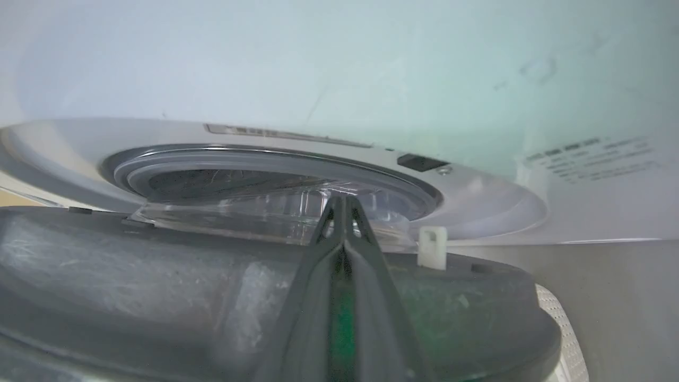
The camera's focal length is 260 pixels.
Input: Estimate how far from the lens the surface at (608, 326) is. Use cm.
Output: around 38.0 cm
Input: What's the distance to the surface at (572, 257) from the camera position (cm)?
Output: around 43.6 cm
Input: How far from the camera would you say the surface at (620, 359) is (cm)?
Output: around 36.0 cm
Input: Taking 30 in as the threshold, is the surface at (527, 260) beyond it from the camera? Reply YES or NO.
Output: NO
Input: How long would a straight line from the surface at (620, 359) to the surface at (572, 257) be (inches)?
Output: around 6.3 in
